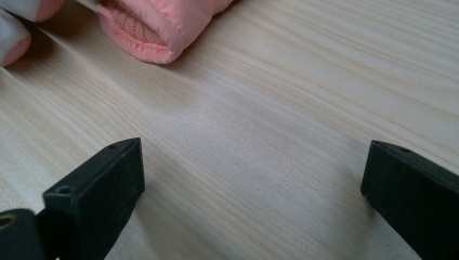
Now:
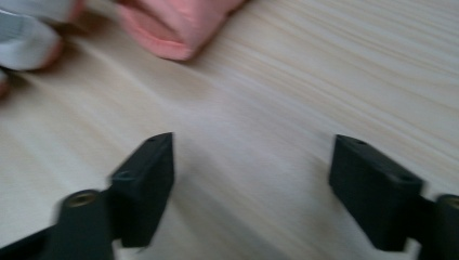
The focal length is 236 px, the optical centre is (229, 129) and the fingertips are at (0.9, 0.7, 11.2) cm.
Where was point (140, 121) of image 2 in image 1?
[118, 129]
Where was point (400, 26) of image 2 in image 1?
[391, 29]
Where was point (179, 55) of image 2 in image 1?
[161, 59]
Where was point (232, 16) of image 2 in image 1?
[219, 18]
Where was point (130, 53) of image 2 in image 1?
[111, 56]
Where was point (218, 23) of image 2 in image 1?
[203, 25]
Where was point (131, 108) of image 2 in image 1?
[108, 115]
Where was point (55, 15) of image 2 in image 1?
[22, 14]
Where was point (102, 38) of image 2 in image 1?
[83, 40]
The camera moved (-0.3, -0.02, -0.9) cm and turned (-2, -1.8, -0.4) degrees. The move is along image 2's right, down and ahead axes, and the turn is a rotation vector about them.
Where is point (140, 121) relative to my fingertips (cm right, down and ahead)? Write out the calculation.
Same point in image 1: (118, 129)
Lens distortion: small
Corrected for the turn = (118, 129) rotated by (2, 1.8, 0.4) degrees = (127, 120)
Parallax in x = 127 - 140 = -13 px
Pixels from centre = 127 - 229 = -102 px
Depth = (focal length * move right - pixels from centre * move ahead) / parallax = (236 * (-0.3) - (-102) * (-0.9)) / (-13) = (-70.8 - 91.8) / (-13) = -162.6 / (-13) = 12.5 cm
Right of the camera = (x - centre x) * depth / focal length = (140 - 229) * 12.5 / 236 = -4.7 cm
Down from the camera = (y - centre y) * depth / focal length = (121 - 129) * 12.5 / 236 = -0.4 cm
From the fingertips = (right, down, depth) - fingertips = (-4.7, -0.4, 12.5) - (0.9, 0.7, 11.2) = (-5.6, -1.1, 1.3) cm
Between the fingers? no
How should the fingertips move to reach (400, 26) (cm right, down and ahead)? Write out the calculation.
Same point in image 1: (391, 29)
Lens distortion: small
Corrected for the turn = (391, 29) rotated by (2, 1.8, 0.4) degrees = (406, 18)
Parallax in y = 18 - 26 = -8 px, too small to triangulate
Depth: about 14.4 cm
Right of the camera = (x - centre x) * depth / focal length = (400 - 229) * 14.4 / 236 = 10.4 cm
Down from the camera = (y - centre y) * depth / focal length = (26 - 129) * 14.4 / 236 = -6.3 cm
From the fingertips = (right, down, depth) - fingertips = (10.4, -6.3, 14.4) - (0.9, 0.7, 11.2) = (9.5, -7.0, 3.2) cm
Between the fingers? no
